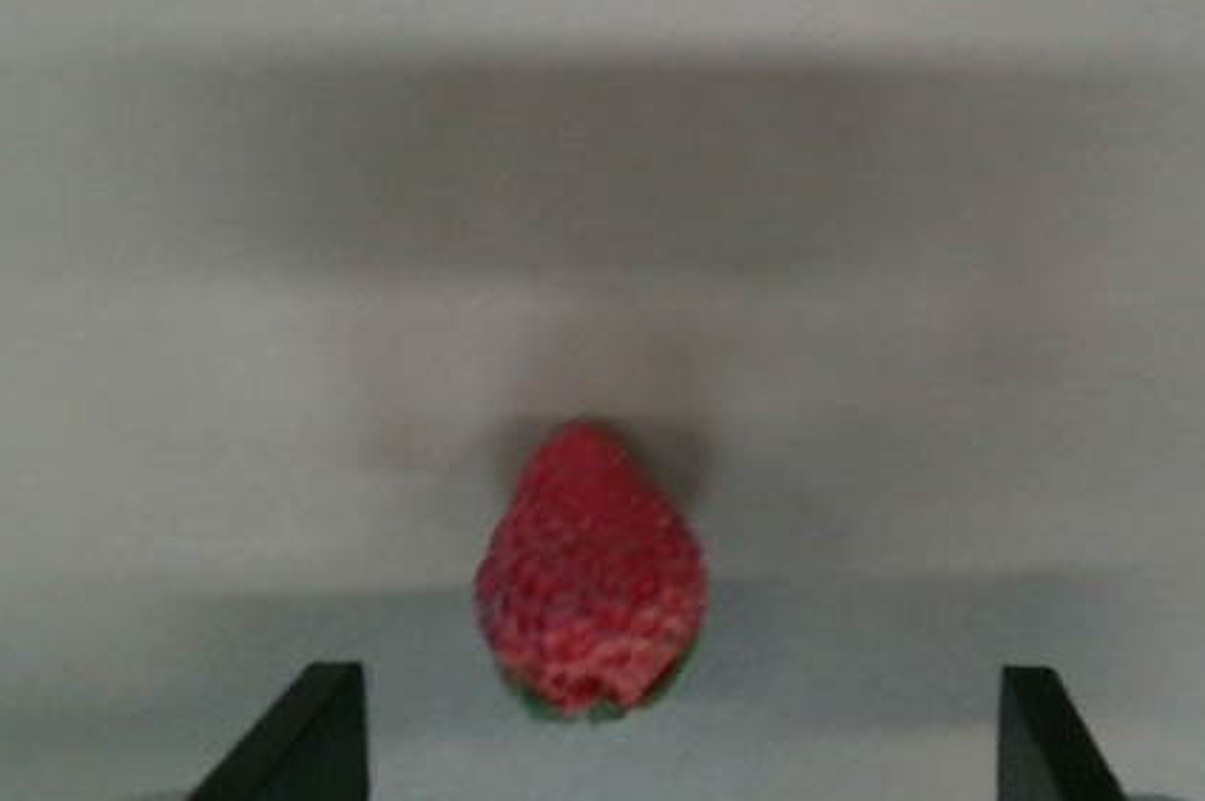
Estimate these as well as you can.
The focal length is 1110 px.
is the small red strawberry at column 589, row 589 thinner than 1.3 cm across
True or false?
false
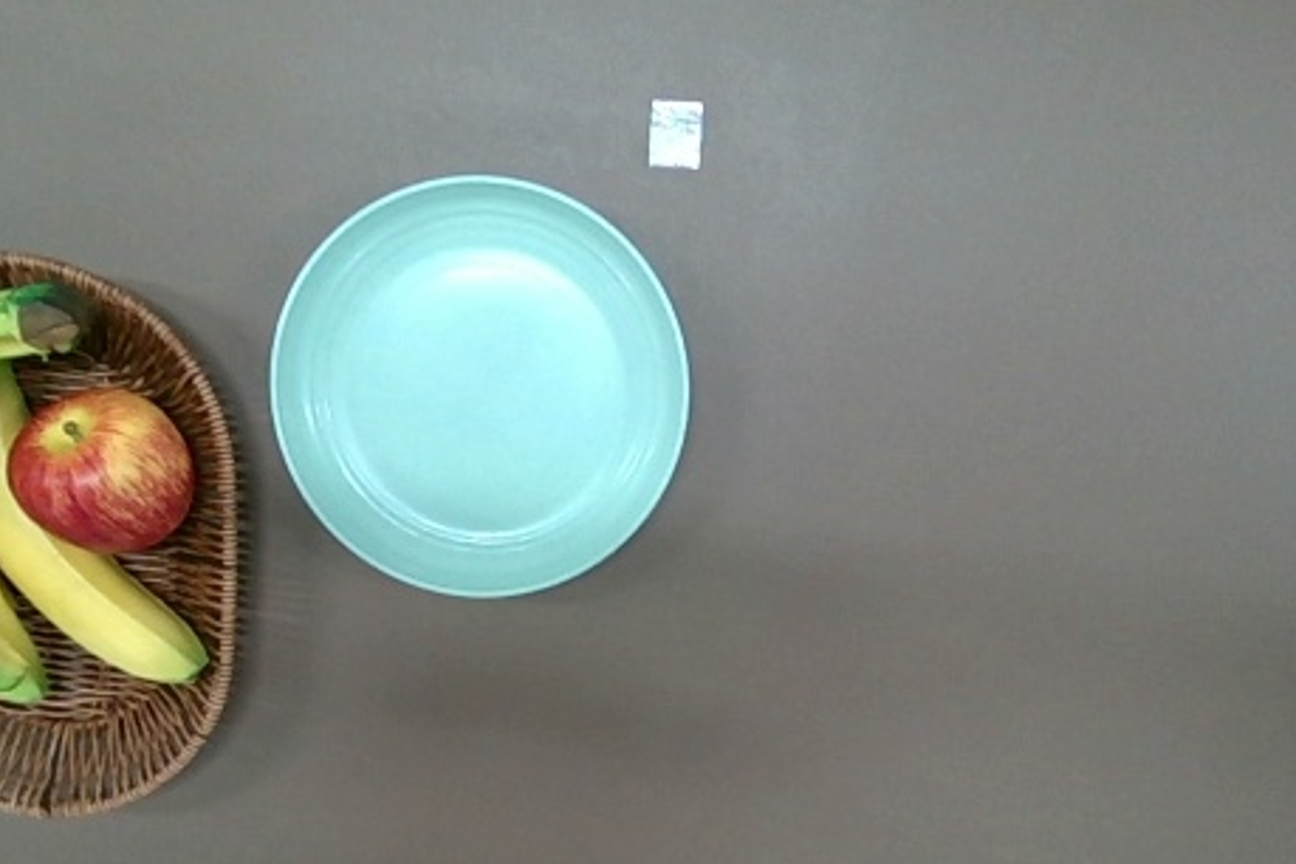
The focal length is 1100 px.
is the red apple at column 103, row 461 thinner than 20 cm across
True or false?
true
